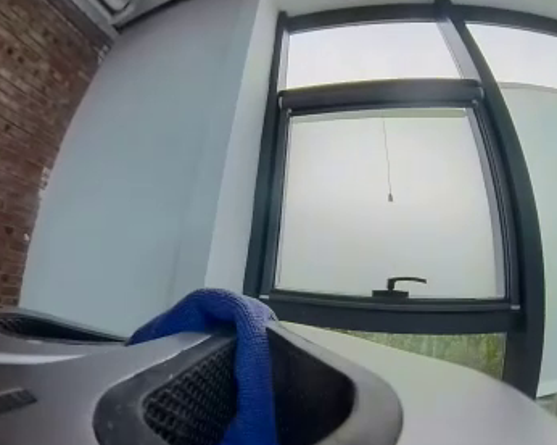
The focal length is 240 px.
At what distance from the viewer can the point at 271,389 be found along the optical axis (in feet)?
0.294

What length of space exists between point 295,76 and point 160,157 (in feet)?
2.538

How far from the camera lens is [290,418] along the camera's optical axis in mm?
83

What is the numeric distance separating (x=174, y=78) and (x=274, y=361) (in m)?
1.080

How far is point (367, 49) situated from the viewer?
3.323 feet

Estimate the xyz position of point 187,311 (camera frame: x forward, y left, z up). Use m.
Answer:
(0.100, 0.040, -0.040)

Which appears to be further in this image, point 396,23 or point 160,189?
point 396,23

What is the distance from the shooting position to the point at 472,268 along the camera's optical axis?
702mm

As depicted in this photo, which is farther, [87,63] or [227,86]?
[87,63]

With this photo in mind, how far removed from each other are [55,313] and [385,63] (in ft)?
5.883

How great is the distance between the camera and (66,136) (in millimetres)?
1038

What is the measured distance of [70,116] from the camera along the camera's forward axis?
1.073m

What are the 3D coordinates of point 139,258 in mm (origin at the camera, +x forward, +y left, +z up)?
(653, 412, -114)

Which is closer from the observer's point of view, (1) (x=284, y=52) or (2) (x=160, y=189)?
(2) (x=160, y=189)

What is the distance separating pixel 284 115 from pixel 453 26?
0.986 metres

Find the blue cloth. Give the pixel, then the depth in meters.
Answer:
(239, 431), 0.083 meters

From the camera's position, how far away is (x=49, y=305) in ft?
2.403

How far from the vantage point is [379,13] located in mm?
1035

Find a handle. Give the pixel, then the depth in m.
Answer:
[393, 281], 0.763 m
